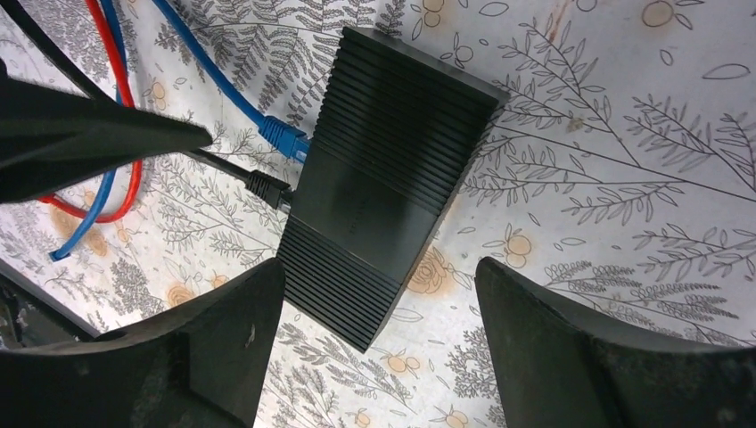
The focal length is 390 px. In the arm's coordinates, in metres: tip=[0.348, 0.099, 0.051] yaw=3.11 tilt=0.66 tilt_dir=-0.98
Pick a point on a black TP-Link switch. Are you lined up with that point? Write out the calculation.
Black TP-Link switch: at (410, 113)
Going straight down, the gripper lands at: (402, 243)
Offset right in the picture ≈ 0.004 m
Offset up in the picture ≈ 0.055 m
Picture right, in the arm's axes = (cos(yaw), sin(yaw)) = (cos(3.11), sin(3.11)) = (-1.000, 0.032)
Picture up, in the arm's axes = (-sin(yaw), cos(yaw)) = (-0.032, -1.000)
Move = offset right × picture right + offset up × picture up = 0.004 × (-1.000, 0.032) + 0.055 × (-0.032, -1.000) = (-0.006, -0.055) m
Goal = tip + move = (0.348, 0.099) + (-0.006, -0.055) = (0.342, 0.044) m
Distance to move = √((-0.006)² + (-0.055)²) = 0.055 m
Lined up (within 0.02 m)? 0.055 ≥ 0.02, so no
